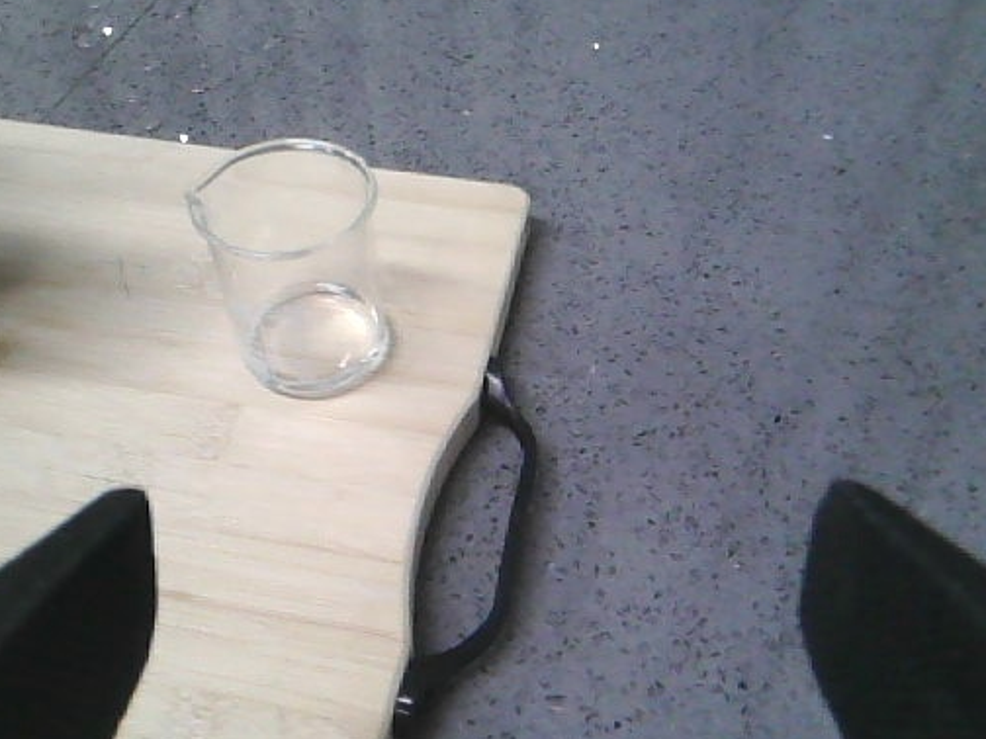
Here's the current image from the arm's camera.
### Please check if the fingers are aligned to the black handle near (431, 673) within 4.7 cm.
Nope.

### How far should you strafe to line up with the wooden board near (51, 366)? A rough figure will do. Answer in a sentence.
With respect to the gripper tips, the lateral displacement of the wooden board near (51, 366) is 13 cm left.

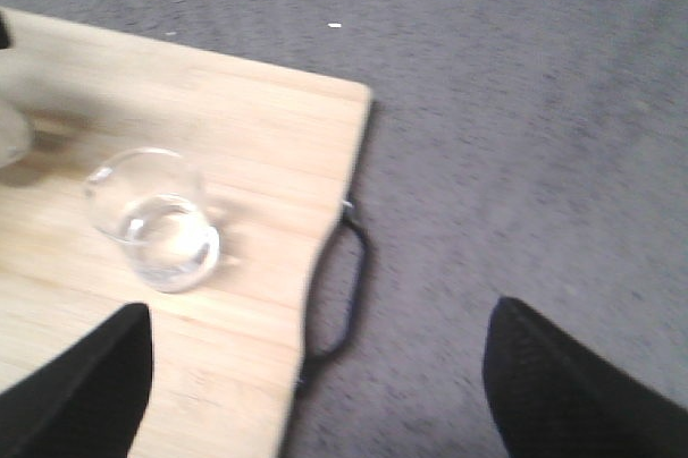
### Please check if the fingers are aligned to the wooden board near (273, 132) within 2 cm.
Nope.

